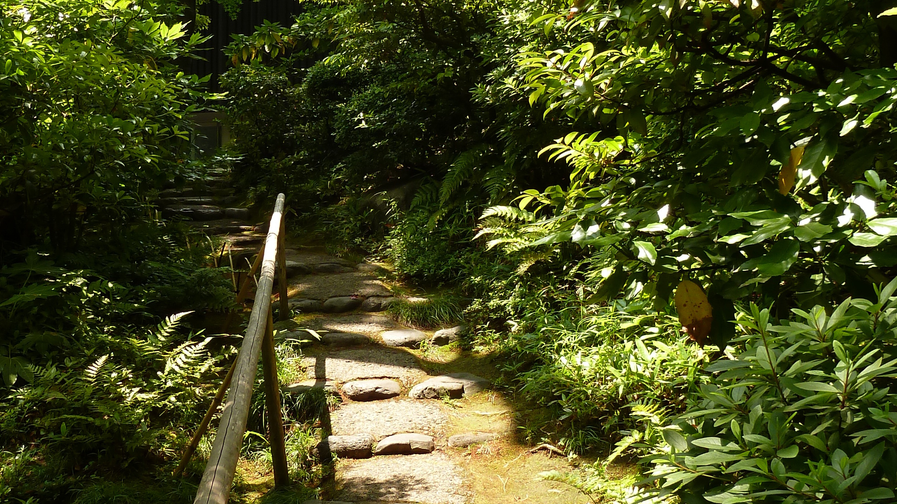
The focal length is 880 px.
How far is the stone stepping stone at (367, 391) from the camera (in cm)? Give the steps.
Endpoints: (342, 392), (401, 387)
Actual span ~ 38.5 cm
Apparent span = sqrt((401 - 342)**2 + (392 - 387)**2) = 59 px
Depth = focal length * actual span / apparent span = 880 * 38.5 / 59 = 574.2 cm
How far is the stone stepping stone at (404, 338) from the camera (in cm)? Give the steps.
Endpoints: (379, 338), (429, 338)
Actual span ~ 38.3 cm
Apparent span = 429 - 379 = 50 px
Depth = focal length * actual span / apparent span = 880 * 38.3 / 50 = 674.1 cm
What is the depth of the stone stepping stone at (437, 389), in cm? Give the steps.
Endpoints: (410, 388), (466, 386)
Actual span ~ 35.7 cm
Apparent span = sqrt((466 - 410)**2 + (388 - 386)**2) = 56 px
Depth = focal length * actual span / apparent span = 880 * 35.7 / 56 = 561.0 cm
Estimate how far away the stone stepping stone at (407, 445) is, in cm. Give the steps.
Endpoints: (375, 445), (434, 443)
Actual span ~ 33.3 cm
Apparent span = sqrt((434 - 375)**2 + (445 - 443)**2) = 59 px
Depth = focal length * actual span / apparent span = 880 * 33.3 / 59 = 496.7 cm
